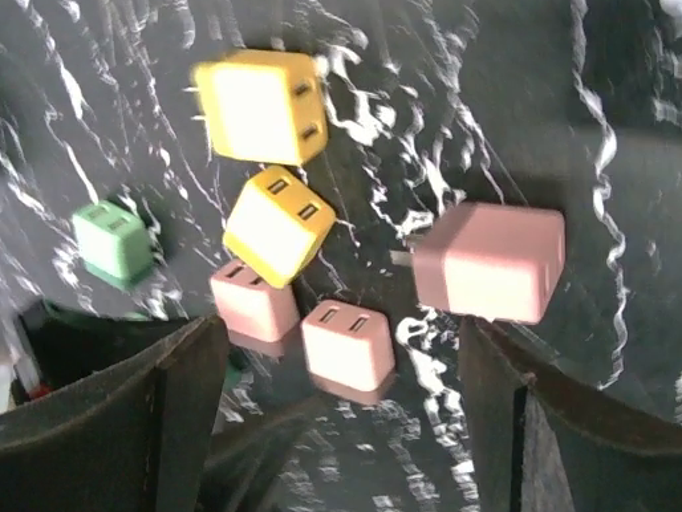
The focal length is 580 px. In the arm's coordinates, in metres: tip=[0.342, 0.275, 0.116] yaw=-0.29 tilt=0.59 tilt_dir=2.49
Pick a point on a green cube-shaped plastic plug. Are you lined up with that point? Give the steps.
Green cube-shaped plastic plug: pixel (113, 239)
Spot straight below the gripper: (488, 164)
Gap right in the picture ≈ -0.213 m
Gap up in the picture ≈ -0.100 m
Picture right, in the arm's axes = (cos(yaw), sin(yaw)) = (cos(-0.29), sin(-0.29)) = (0.958, -0.286)
Picture up, in the arm's axes = (-sin(yaw), cos(yaw)) = (0.286, 0.958)
Move = gap right × picture right + gap up × picture up = -0.213 × (0.958, -0.286) + (-0.100) × (0.286, 0.958) = (-0.233, -0.035) m
Goal = tip + move = (0.342, 0.275) + (-0.233, -0.035) = (0.109, 0.240) m
Distance to move = √((-0.233)² + (-0.035)²) = 0.236 m
Lined up (within 0.02 m)? 0.236 ≥ 0.02, so no
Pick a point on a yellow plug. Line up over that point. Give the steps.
Yellow plug: pixel (280, 220)
Spot straight below the gripper: (488, 164)
Gap right in the picture ≈ -0.081 m
Gap up in the picture ≈ -0.040 m
Picture right, in the arm's axes = (cos(yaw), sin(yaw)) = (cos(-0.29), sin(-0.29)) = (0.958, -0.286)
Picture up, in the arm's axes = (-sin(yaw), cos(yaw)) = (0.286, 0.958)
Move = gap right × picture right + gap up × picture up = -0.081 × (0.958, -0.286) + (-0.040) × (0.286, 0.958) = (-0.089, -0.015) m
Goal = tip + move = (0.342, 0.275) + (-0.089, -0.015) = (0.253, 0.260) m
Distance to move = √((-0.089)² + (-0.015)²) = 0.090 m
Lined up before moving (within 0.02 m)? 0.090 ≥ 0.02, so no
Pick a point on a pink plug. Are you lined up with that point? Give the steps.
Pink plug: pixel (346, 338)
Spot straight below the gripper: (488, 164)
Gap right in the picture ≈ -0.048 m
Gap up in the picture ≈ -0.100 m
Picture right, in the arm's axes = (cos(yaw), sin(yaw)) = (cos(-0.29), sin(-0.29)) = (0.958, -0.286)
Picture up, in the arm's axes = (-sin(yaw), cos(yaw)) = (0.286, 0.958)
Move = gap right × picture right + gap up × picture up = -0.048 × (0.958, -0.286) + (-0.100) × (0.286, 0.958) = (-0.075, -0.082) m
Goal = tip + move = (0.342, 0.275) + (-0.075, -0.082) = (0.267, 0.193) m
Distance to move = √((-0.075)² + (-0.082)²) = 0.111 m
Lined up (within 0.02 m)? 0.111 ≥ 0.02, so no
